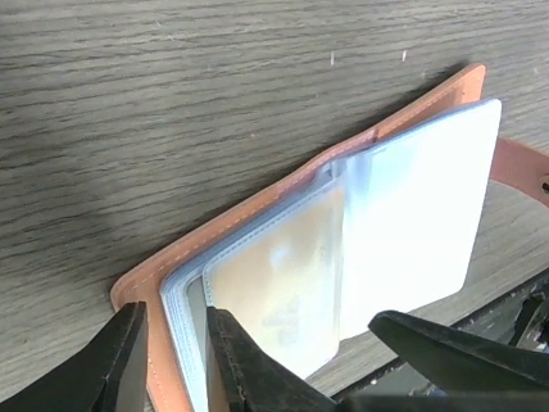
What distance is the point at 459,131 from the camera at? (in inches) The camera is 8.0 in from the point at 459,131.
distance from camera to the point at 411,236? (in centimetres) Looks like 22.7 cm.
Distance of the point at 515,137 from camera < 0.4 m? yes
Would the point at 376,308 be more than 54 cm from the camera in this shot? no
